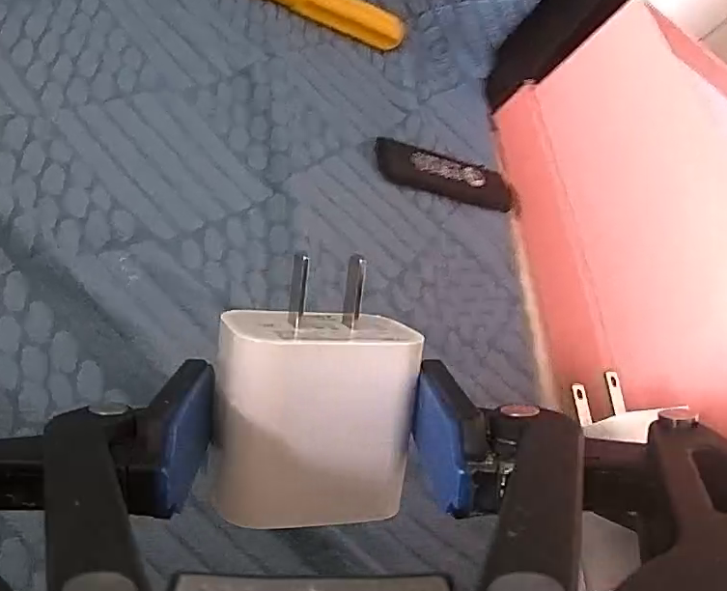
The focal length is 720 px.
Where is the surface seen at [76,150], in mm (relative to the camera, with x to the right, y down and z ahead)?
(-105, -52, 247)

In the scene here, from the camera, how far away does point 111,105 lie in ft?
0.88

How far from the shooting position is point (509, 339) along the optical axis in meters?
0.35

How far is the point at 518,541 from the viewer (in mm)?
73

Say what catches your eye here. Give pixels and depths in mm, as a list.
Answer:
- small white charger [317, 423]: 133 mm
- blue quilted bedspread [27, 143]: 234 mm

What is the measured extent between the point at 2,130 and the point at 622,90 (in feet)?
0.99

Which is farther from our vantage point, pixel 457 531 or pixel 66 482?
pixel 457 531

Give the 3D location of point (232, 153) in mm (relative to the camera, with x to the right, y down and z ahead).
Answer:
(-55, -59, 295)

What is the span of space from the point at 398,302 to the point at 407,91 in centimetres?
14.0

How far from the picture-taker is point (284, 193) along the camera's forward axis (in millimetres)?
300

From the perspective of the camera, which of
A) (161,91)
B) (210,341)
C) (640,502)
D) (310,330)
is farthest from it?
(161,91)

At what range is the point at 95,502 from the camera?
0.08m

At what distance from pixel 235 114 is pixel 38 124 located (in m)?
0.09

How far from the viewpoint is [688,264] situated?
307mm

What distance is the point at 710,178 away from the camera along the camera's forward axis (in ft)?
1.00

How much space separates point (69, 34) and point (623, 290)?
27.6 cm

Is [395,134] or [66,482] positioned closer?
[66,482]

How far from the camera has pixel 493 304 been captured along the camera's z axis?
0.35 metres
